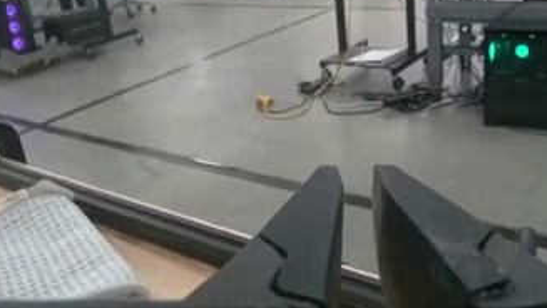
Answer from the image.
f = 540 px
I need to line up with the grey cloth at pixel 30,253. How far sideways in m?
left: 0.214 m
From the camera's perspective on the wrist, up or down to point at the grey cloth at pixel 30,253?
down
Looking down the gripper's axis, how far ahead of the tips is the grey cloth at pixel 30,253 in m?
0.238 m
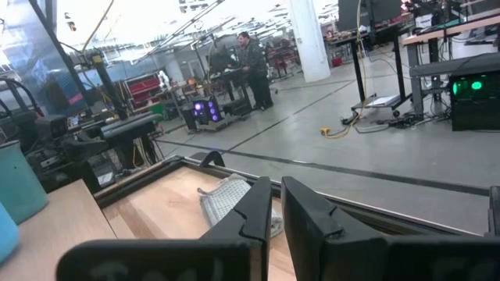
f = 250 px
I need to line up with the grey cloth at pixel 219,200. How far sideways in m?
left: 0.069 m
From the camera's perspective on the wrist, up or down to point at the grey cloth at pixel 219,200?
down
Looking down the gripper's axis, how far ahead of the tips is the grey cloth at pixel 219,200 in m?
0.313 m
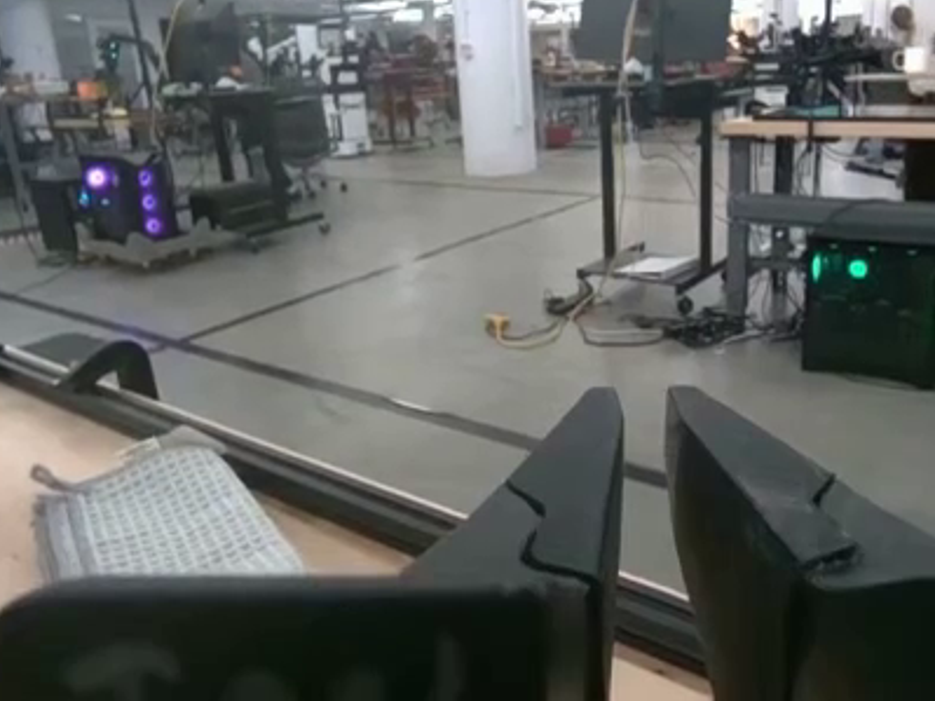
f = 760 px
I need to line up with the grey cloth at pixel 167,516. How far sideways in m?
left: 0.228 m
From the camera's perspective on the wrist, up or down to point at the grey cloth at pixel 167,516?
down
Looking down the gripper's axis, how far ahead of the tips is the grey cloth at pixel 167,516 in m?
0.243 m
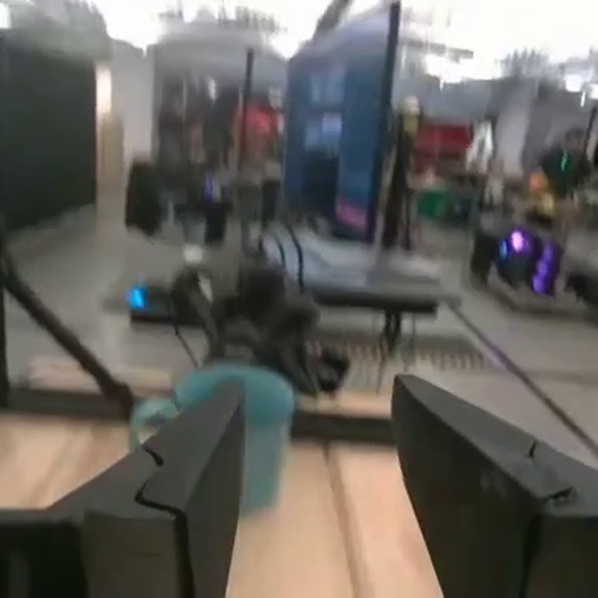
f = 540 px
I need to line up with the handle. How far sideways in m?
left: 0.120 m
From the camera's perspective on the wrist, up or down to point at the handle?
down
Looking down the gripper's axis, how far ahead of the tips is the blue mug in m?
0.326 m
